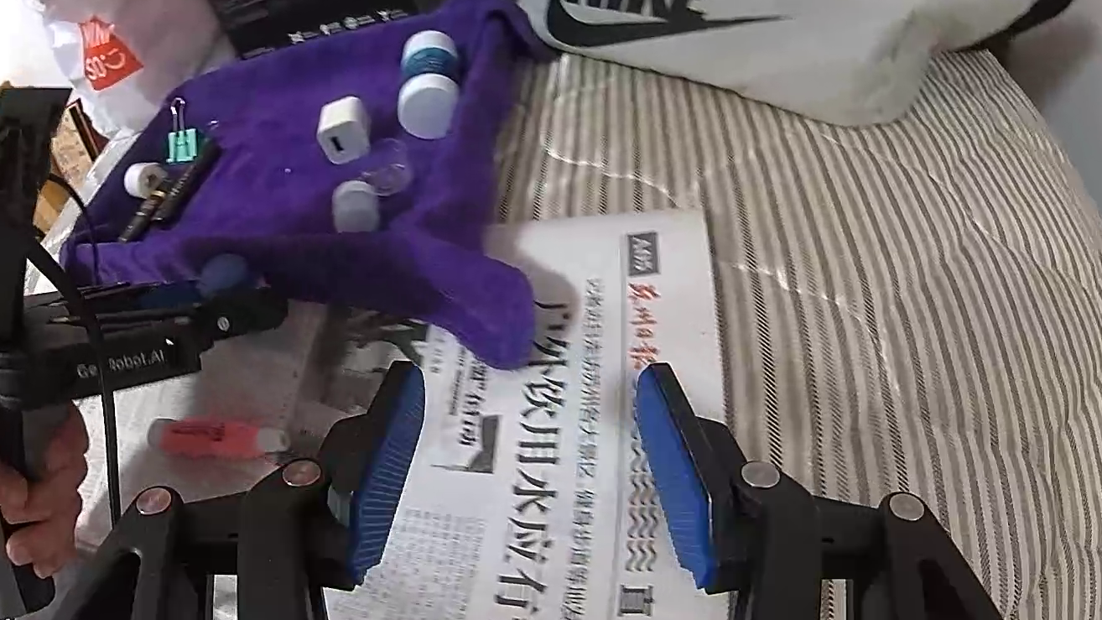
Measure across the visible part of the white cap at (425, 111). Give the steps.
True size: about 3.7 cm
Edges: (420, 138), (433, 73)
Size in pixels = sqrt((433 - 420)^2 + (138 - 73)^2) = 66 px
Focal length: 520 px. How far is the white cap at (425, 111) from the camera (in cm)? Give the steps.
Depth = focal length * true size / size in pixels = 520 * 3.7 / 66 = 29.2 cm
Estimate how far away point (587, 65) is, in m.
0.318
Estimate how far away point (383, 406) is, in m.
0.096
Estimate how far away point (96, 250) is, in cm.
25.8
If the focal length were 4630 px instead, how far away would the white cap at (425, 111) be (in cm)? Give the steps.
Depth = focal length * true size / size in pixels = 4630 * 3.7 / 66 = 259.6 cm
